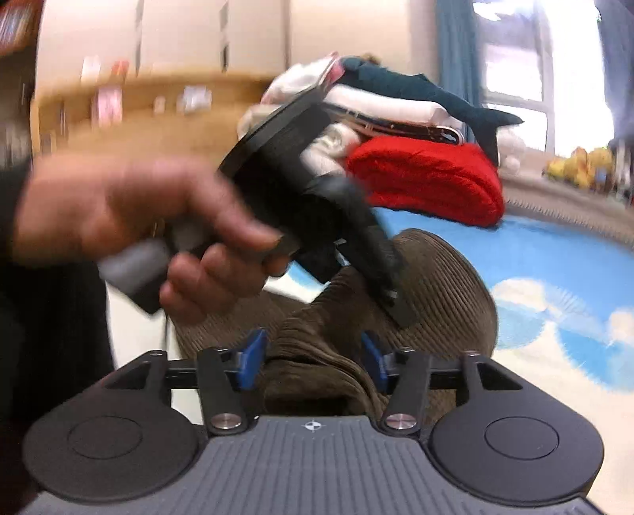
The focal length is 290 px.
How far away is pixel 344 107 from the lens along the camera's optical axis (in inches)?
42.79

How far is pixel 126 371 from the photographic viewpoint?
2.84 inches

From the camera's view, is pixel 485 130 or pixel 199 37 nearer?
pixel 485 130

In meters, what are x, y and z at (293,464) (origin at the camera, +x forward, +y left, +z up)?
(0.045, 0.004, -0.036)

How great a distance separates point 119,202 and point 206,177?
0.053m

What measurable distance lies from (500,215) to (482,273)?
38.6 cm

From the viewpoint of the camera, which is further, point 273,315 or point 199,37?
point 199,37

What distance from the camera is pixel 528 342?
39.8cm

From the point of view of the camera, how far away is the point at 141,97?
94.8cm

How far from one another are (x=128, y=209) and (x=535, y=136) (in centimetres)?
245.7

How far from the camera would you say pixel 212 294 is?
15.5cm

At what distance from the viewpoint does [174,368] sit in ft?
0.270

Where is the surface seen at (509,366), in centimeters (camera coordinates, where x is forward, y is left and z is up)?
(36.1, -29.5, -15.1)

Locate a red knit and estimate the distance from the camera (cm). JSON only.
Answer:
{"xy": [428, 178], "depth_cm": 90.6}

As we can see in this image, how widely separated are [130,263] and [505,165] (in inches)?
61.37

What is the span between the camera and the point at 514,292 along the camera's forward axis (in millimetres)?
535

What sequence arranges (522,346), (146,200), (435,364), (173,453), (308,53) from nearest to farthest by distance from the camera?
(173,453) → (435,364) → (146,200) → (522,346) → (308,53)

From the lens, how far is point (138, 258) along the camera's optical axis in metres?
0.144
